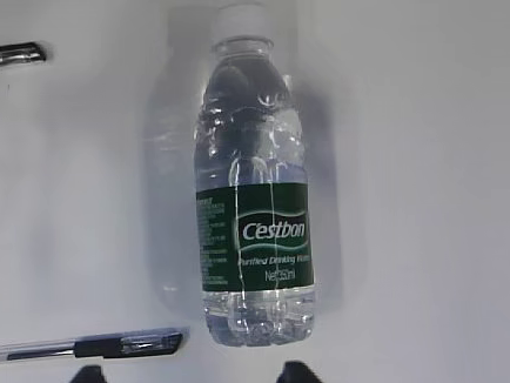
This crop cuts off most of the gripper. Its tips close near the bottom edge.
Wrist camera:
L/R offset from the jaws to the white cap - 1.2 inches to the right.
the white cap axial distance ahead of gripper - 8.7 inches.
